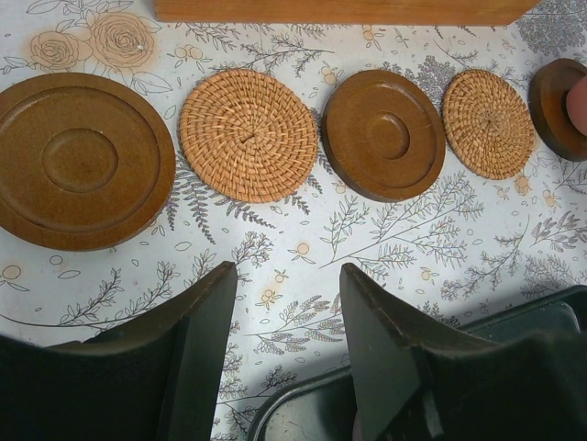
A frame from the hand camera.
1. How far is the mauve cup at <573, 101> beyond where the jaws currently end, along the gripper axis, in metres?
The mauve cup at <573, 101>: 0.229 m.
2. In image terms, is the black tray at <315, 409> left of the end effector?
no
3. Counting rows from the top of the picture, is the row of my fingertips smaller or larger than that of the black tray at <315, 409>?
The row number is smaller for the fingertips.
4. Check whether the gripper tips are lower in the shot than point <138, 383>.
No.
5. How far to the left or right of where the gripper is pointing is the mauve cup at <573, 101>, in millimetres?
274 mm to the right to line up with the mauve cup at <573, 101>.
